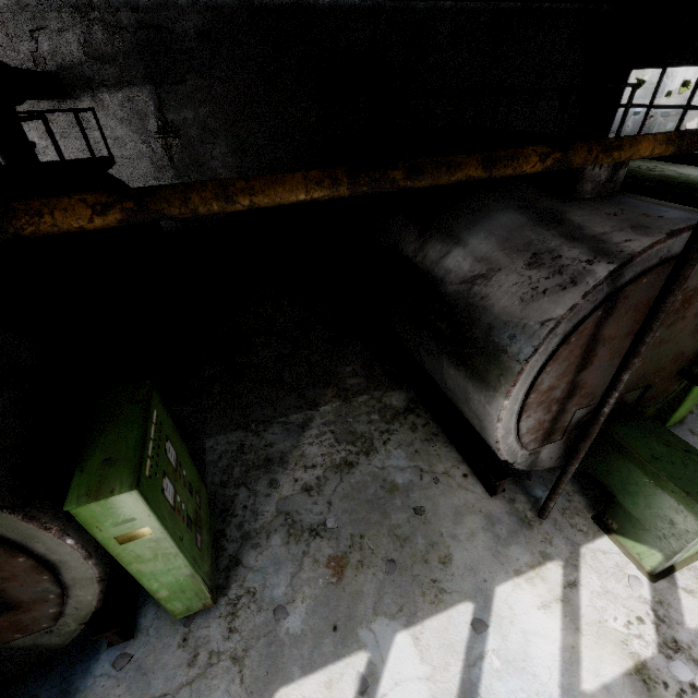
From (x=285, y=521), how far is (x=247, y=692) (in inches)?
67.9

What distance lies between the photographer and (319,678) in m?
3.58

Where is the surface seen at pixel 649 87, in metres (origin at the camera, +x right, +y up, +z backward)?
(18.67, 16.23, -21.69)

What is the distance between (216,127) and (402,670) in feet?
44.3

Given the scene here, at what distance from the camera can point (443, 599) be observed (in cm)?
409

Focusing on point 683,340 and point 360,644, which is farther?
point 683,340

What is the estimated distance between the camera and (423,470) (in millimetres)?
5461

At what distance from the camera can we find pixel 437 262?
4824 mm

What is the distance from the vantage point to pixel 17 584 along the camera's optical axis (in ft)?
9.04

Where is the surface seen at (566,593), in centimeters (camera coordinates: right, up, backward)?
(255, -287, -409)

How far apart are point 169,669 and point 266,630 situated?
1.02m

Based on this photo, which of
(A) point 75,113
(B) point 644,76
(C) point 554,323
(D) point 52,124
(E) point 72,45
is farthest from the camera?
(B) point 644,76

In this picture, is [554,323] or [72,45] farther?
[72,45]

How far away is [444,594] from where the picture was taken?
13.5ft

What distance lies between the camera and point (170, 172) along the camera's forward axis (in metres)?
11.2

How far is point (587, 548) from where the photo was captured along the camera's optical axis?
14.7 ft

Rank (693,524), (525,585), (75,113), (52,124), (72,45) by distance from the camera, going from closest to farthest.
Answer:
1. (693,524)
2. (525,585)
3. (75,113)
4. (72,45)
5. (52,124)

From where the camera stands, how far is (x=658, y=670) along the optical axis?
139 inches

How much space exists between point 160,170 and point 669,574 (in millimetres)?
14666

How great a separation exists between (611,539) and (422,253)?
4.56m

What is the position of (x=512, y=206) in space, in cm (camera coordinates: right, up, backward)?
(204, 178, -437)

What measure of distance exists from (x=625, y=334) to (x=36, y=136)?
14339 mm
